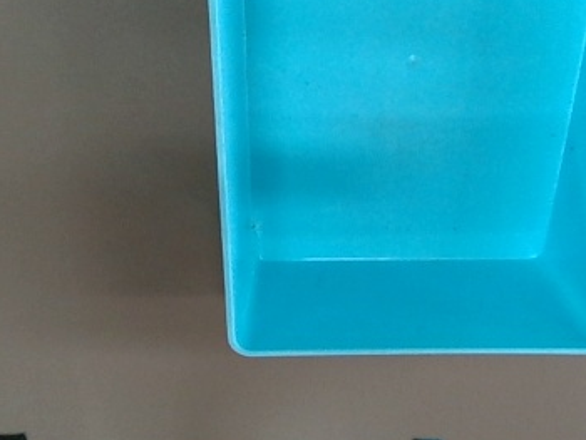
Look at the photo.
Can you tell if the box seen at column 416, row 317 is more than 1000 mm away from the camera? Nope
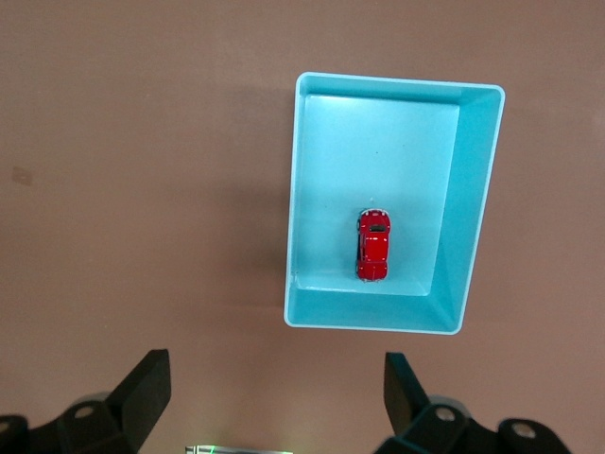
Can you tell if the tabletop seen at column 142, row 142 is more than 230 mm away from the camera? Yep
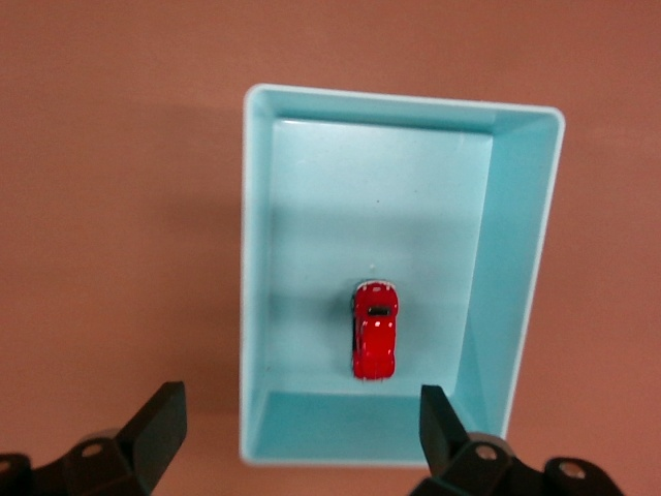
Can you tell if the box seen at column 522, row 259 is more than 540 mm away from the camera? Nope
